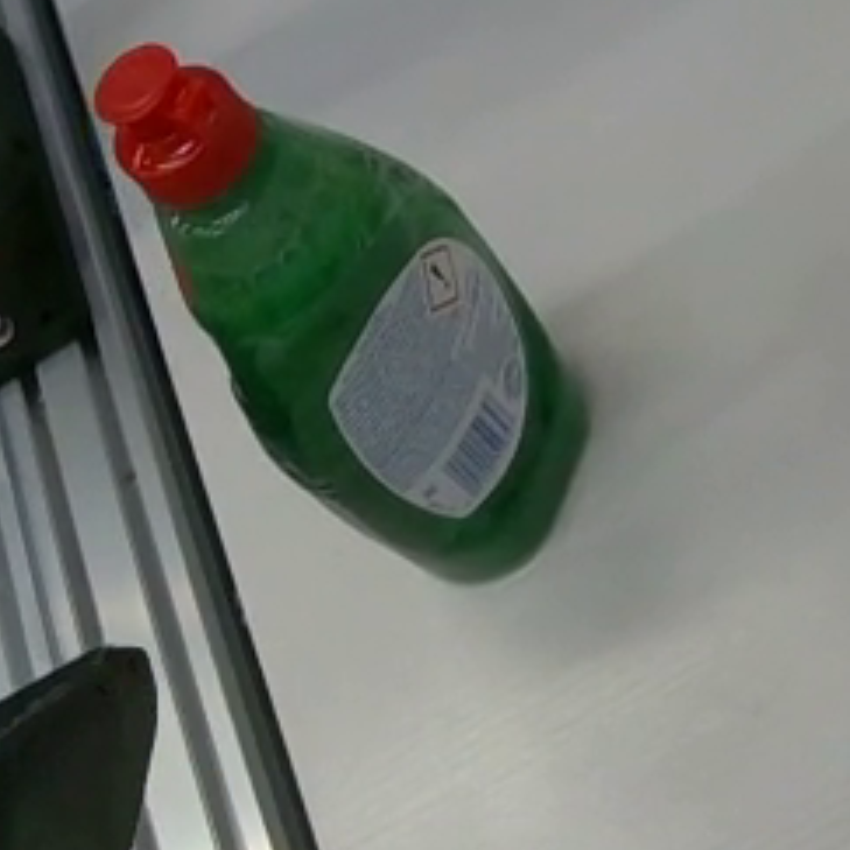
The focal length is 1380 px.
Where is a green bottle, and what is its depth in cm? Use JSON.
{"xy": [379, 334], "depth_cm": 34.9}
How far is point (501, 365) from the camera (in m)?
0.40
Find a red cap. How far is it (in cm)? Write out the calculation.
Pixel: (169, 113)
Endpoints: (111, 62), (233, 184)
Size in the image = sqrt((233 - 111)**2 + (184 - 62)**2) = 173 px
True size ~ 3.5 cm
Depth = focal length * true size / size in the image = 1380 * 3.5 / 173 = 27.9 cm
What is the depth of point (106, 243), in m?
0.57
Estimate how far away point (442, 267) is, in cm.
36.6
